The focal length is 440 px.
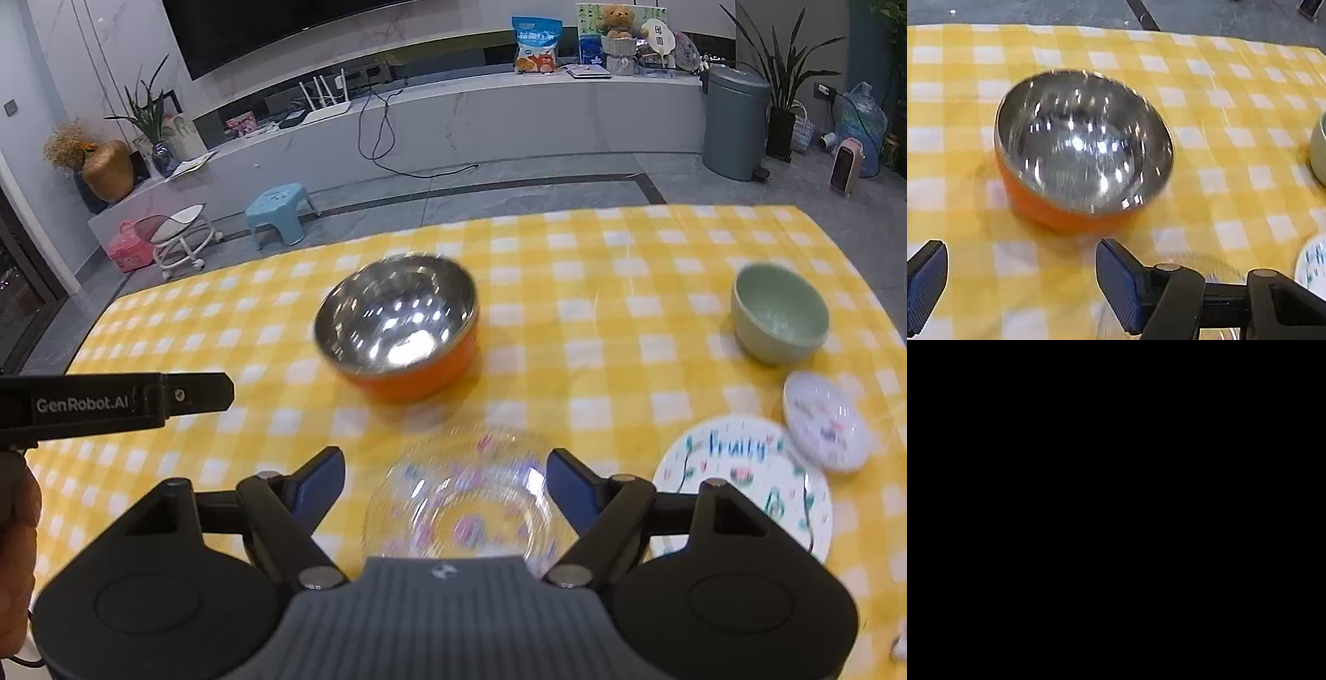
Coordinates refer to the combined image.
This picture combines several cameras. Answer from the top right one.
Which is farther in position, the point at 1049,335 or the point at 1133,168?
the point at 1133,168

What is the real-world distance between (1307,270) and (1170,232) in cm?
13.9

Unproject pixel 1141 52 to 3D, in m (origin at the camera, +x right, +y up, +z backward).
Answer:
(0.032, 0.137, -0.511)

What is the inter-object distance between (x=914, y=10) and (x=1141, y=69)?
87.6cm

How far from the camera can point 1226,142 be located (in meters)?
0.457

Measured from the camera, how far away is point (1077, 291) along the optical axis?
0.308 m

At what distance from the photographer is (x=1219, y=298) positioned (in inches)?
4.06

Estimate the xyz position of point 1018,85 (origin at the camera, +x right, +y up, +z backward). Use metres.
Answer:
(-0.070, 0.061, -0.311)

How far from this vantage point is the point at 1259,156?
46.1cm

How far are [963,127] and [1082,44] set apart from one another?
187 mm

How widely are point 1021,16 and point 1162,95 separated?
85.1 cm

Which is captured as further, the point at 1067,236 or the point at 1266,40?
the point at 1266,40

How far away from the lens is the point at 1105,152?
34.1 cm

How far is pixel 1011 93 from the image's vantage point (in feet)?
1.000

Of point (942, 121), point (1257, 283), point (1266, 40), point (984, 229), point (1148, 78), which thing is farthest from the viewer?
point (1266, 40)

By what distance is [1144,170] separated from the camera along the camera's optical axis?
12.88 inches

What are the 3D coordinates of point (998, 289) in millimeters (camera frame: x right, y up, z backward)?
(-78, -83, -289)

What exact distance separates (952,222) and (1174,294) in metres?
0.250

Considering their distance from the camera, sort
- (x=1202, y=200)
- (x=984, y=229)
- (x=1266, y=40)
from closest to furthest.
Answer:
1. (x=984, y=229)
2. (x=1202, y=200)
3. (x=1266, y=40)

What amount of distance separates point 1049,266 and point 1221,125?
0.255 meters

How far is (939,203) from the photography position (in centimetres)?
31.2

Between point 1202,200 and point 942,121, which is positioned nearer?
point 942,121

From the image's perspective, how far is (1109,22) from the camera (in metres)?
1.282
